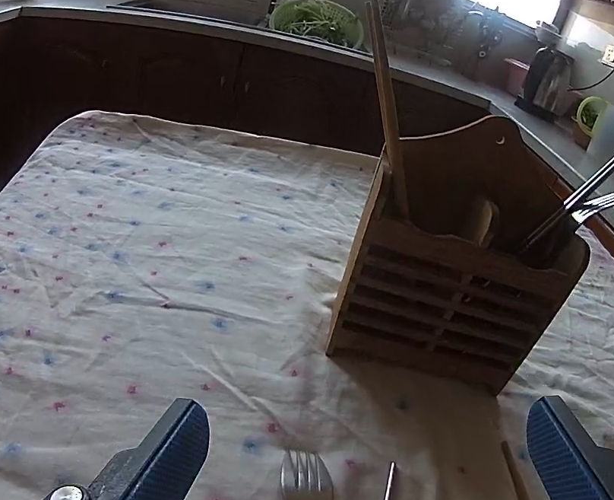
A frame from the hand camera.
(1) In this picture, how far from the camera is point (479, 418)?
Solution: roughly 0.305 m
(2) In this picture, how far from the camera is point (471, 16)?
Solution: roughly 1.468 m
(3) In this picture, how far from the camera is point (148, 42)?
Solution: roughly 1.153 m
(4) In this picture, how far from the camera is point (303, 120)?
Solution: roughly 1.298 m
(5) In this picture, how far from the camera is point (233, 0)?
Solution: roughly 1.562 m
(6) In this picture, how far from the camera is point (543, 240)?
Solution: roughly 0.315 m
